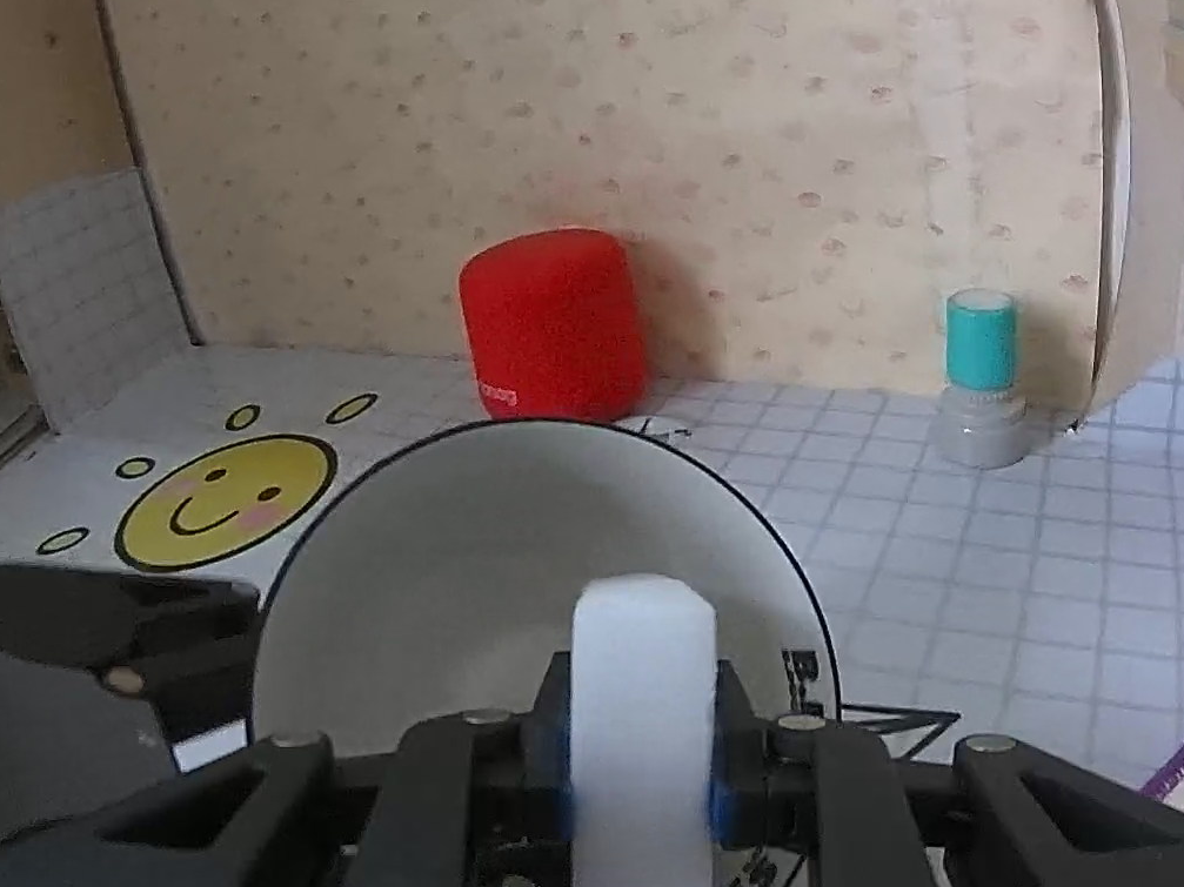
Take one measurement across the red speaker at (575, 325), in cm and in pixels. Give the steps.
Actual span: about 7.6 cm
Edge pixels: (470, 346), (638, 314)
Span in pixels = sqrt((638 - 470)^2 + (346 - 314)^2) = 171 px
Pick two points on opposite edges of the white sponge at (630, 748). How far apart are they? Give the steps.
Actual span: about 1.7 cm
Edge pixels: (569, 748), (711, 749)
Span in pixels = sqrt((711 - 569)^2 + (749 - 748)^2) = 142 px
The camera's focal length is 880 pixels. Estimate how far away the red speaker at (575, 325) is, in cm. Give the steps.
Distance from the camera = focal length * actual span / span in pixels = 880 * 7.6 / 171 = 39.1 cm
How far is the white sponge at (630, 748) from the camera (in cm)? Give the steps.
Distance from the camera = focal length * actual span / span in pixels = 880 * 1.7 / 142 = 10.5 cm
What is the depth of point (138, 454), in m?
0.46
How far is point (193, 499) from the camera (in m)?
0.40
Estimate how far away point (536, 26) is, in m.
0.36
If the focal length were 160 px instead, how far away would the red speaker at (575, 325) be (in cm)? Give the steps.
Distance from the camera = focal length * actual span / span in pixels = 160 * 7.6 / 171 = 7.1 cm
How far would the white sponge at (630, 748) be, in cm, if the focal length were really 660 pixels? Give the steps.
Distance from the camera = focal length * actual span / span in pixels = 660 * 1.7 / 142 = 7.9 cm
